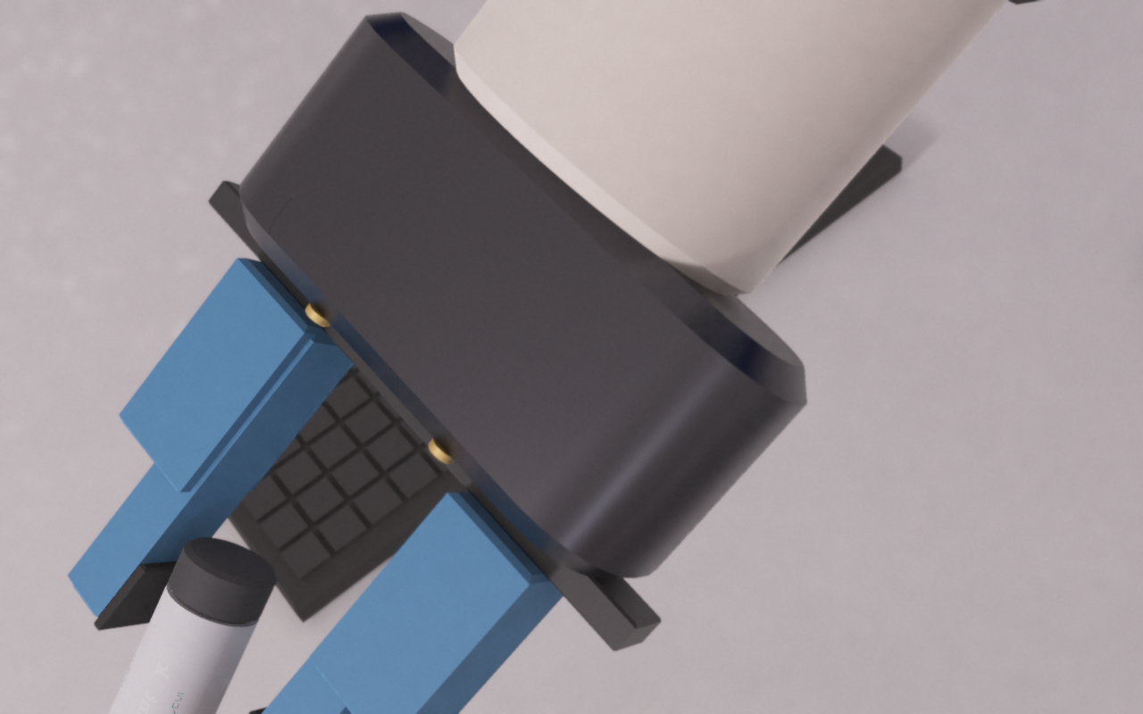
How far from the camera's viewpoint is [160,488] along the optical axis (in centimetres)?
24.1

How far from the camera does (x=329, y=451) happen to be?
0.576m

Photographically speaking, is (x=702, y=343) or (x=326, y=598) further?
(x=326, y=598)

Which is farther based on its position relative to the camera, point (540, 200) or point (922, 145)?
point (922, 145)

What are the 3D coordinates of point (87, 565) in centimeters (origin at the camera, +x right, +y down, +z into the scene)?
(-9.3, 4.0, 24.7)

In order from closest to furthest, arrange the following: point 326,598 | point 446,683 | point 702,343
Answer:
1. point 702,343
2. point 446,683
3. point 326,598

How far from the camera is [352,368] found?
1.980 feet

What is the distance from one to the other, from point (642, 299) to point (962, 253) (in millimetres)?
451

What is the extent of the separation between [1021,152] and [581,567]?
19.91 inches

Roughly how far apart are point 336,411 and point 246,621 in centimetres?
35.5

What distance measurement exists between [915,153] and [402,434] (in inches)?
11.51

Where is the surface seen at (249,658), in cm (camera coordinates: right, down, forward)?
(-13.6, 12.8, 54.2)

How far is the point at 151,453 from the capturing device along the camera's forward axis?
0.239 m

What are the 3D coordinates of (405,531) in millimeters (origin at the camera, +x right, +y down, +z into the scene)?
(-71, 75, 553)

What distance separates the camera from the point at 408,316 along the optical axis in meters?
0.207

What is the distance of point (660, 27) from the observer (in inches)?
7.13

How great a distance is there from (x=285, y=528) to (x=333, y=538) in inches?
0.92

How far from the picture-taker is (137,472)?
0.608 metres

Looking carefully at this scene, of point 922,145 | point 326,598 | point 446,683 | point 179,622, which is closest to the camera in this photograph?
point 446,683

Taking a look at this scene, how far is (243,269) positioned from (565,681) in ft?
1.053

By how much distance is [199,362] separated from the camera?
23.6 centimetres

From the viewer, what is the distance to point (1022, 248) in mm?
600

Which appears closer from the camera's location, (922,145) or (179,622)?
(179,622)
